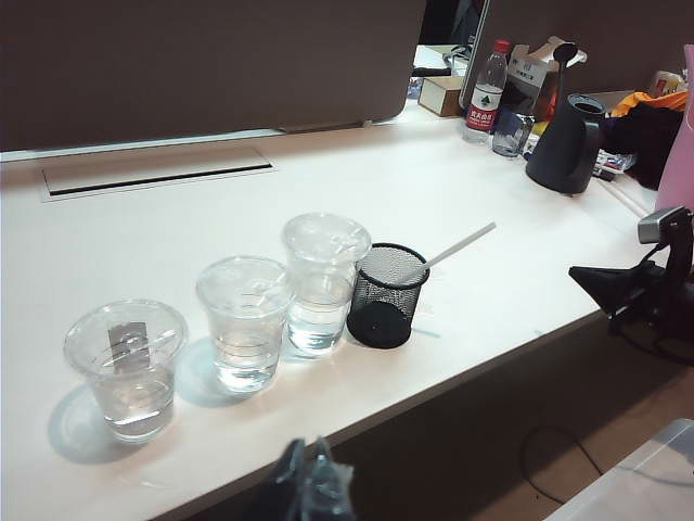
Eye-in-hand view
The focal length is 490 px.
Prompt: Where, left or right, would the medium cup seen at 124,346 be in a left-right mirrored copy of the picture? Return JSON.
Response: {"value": "right"}

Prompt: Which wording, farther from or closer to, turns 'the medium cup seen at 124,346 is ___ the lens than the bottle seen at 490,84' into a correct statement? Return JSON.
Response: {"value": "closer to"}

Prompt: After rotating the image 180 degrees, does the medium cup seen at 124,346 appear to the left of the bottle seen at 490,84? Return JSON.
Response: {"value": "no"}

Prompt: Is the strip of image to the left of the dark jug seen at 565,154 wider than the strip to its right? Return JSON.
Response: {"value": "yes"}

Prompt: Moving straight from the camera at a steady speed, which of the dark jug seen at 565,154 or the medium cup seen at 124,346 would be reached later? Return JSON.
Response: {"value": "the dark jug"}

